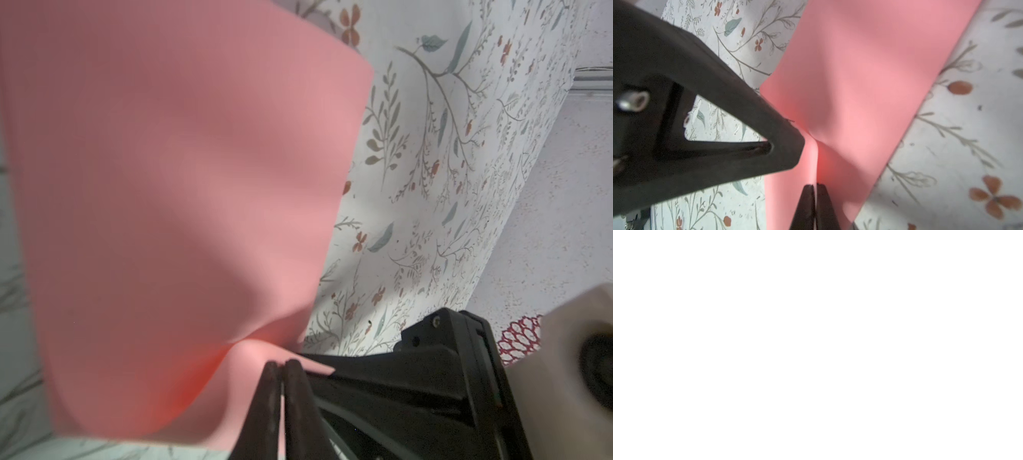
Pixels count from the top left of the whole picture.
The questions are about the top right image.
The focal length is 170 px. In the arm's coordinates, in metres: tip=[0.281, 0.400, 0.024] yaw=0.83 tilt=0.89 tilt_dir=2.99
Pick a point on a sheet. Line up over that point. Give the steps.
Sheet: pixel (877, 54)
Spot straight below the gripper: (819, 192)
Offset right in the image ≈ 0.039 m
Offset up in the image ≈ 0.068 m
Image right, in the arm's axes = (cos(yaw), sin(yaw)) = (cos(0.83), sin(0.83)) = (0.675, 0.738)
Image up, in the arm's axes = (-sin(yaw), cos(yaw)) = (-0.738, 0.675)
Move = offset right · image right + offset up · image up = 0.039 · (0.675, 0.738) + 0.068 · (-0.738, 0.675) = (-0.024, 0.075) m
Goal = tip + move = (0.281, 0.400) + (-0.024, 0.075) = (0.257, 0.475) m
Length of the move = √((-0.024)² + 0.075²) = 0.079 m
Lined up before the move (within 0.02 m)? 0.079 ≥ 0.02, so no
